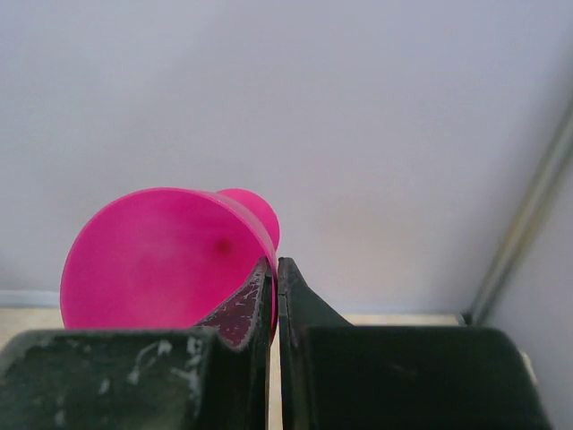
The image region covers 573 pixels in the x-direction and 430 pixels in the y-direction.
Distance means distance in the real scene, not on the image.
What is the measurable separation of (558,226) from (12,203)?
2.727 feet

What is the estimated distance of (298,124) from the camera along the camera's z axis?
477mm

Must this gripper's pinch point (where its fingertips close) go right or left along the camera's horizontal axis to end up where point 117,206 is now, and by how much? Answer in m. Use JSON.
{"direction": "left", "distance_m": 0.064}

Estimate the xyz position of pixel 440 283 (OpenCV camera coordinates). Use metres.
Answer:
(0.282, 0.121, 0.641)

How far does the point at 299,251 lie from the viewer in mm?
606

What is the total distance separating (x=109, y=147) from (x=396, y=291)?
1.773 ft

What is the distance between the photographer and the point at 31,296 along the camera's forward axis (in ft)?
2.219

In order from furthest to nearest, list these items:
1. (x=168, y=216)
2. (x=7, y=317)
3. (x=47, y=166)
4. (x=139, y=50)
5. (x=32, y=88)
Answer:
(x=7, y=317) > (x=47, y=166) > (x=32, y=88) > (x=139, y=50) > (x=168, y=216)

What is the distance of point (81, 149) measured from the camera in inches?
19.87

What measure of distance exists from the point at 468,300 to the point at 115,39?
711 mm

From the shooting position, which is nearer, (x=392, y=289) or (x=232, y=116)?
(x=232, y=116)

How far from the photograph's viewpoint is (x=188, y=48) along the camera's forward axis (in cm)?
42.4

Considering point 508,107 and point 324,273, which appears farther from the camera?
point 324,273

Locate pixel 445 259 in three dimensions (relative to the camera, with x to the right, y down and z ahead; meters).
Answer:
(0.277, 0.072, 0.609)

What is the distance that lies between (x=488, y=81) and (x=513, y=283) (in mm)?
341

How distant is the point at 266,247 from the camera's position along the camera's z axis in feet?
0.438

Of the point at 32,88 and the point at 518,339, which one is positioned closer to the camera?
the point at 32,88

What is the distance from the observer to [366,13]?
40.0 cm

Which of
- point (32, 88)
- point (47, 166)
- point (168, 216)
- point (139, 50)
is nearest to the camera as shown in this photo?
point (168, 216)

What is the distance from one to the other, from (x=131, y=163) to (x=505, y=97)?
1.720 ft

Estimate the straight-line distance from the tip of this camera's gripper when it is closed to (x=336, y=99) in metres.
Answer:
0.360

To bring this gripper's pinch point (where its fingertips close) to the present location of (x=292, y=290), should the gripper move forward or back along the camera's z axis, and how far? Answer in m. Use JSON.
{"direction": "back", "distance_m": 0.043}

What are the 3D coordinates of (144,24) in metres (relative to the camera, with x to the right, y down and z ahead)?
(-0.167, -0.228, 0.409)

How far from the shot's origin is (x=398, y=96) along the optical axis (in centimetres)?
45.3

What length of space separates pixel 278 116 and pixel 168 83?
0.147 m

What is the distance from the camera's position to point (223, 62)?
17.04 inches

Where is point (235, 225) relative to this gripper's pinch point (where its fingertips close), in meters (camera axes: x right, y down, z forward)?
(-0.021, -0.016, 0.025)
